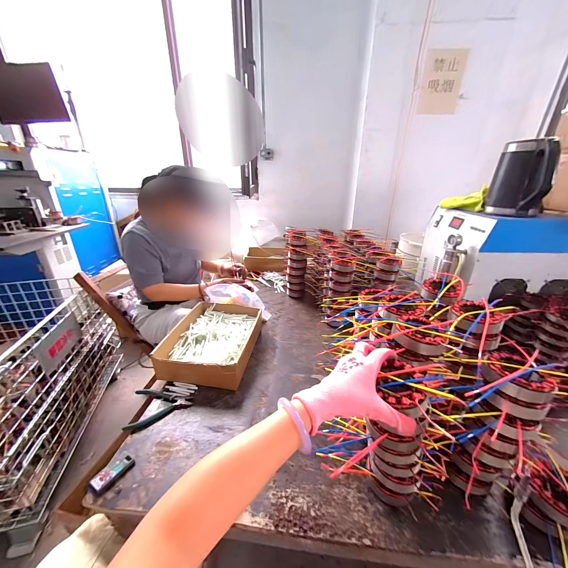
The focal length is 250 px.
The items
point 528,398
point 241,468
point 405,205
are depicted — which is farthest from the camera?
point 405,205

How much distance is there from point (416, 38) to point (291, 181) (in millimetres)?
1056

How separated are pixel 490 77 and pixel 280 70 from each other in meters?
1.202

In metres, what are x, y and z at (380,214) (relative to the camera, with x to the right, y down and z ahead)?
(0.613, -0.444, 1.579)

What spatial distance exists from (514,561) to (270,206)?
2.089 m

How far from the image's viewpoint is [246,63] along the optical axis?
1.367 meters

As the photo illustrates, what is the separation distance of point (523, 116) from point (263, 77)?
174.1 cm

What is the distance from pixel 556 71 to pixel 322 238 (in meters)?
1.883

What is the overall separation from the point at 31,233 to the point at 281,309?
1456 millimetres

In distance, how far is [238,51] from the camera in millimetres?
1327

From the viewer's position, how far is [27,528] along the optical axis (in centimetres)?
79.0

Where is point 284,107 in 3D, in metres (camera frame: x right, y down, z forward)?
(0.001, -1.249, 1.755)

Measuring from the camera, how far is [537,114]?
1.618 metres

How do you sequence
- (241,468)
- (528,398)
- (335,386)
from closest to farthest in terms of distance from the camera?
(241,468) → (335,386) → (528,398)

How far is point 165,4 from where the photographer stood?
1.600 metres

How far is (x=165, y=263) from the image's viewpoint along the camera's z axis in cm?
102.3

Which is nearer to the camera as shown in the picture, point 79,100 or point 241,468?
point 241,468

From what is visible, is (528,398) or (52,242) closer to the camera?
(528,398)

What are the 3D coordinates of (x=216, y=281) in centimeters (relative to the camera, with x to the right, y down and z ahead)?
(-28.7, -1.0, 105.5)

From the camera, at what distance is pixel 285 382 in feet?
2.275

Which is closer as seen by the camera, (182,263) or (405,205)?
(182,263)

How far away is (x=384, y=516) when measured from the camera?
431mm

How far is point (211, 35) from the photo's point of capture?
172.1cm
